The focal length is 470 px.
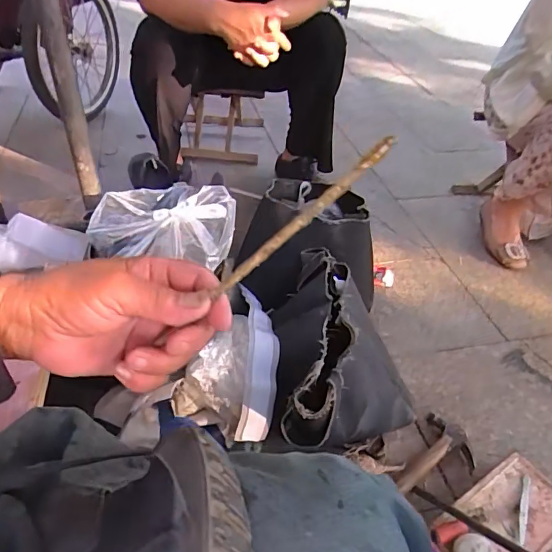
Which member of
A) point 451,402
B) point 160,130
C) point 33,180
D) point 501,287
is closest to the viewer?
point 451,402

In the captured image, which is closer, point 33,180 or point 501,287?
point 501,287

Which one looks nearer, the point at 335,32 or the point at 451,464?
the point at 451,464

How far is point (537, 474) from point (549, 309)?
463 millimetres

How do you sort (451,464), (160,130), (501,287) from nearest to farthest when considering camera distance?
(451,464)
(501,287)
(160,130)

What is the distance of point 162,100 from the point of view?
121.9 centimetres

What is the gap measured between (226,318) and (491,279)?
0.984m

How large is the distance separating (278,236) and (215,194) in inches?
21.44

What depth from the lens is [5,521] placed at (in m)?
0.267

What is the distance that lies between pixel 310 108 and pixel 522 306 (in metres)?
0.733

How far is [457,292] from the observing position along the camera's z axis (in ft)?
3.549

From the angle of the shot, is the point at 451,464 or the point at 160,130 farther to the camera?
the point at 160,130

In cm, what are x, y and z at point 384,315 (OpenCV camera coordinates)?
(23.5, 8.6, 101.5)

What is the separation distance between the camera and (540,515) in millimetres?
669

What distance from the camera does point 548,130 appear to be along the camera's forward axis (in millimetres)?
922

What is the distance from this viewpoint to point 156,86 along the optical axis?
3.828 ft

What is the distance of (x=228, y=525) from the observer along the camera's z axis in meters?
0.225

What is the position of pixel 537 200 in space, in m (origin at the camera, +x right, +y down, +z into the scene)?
(0.565, -0.164, 1.011)

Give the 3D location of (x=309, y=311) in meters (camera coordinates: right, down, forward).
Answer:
(0.053, 0.057, 0.747)

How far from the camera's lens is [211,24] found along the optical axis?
911 millimetres

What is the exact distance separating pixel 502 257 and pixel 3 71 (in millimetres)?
2355

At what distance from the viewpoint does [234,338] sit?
27.87 inches

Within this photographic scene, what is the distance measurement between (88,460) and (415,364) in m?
0.733
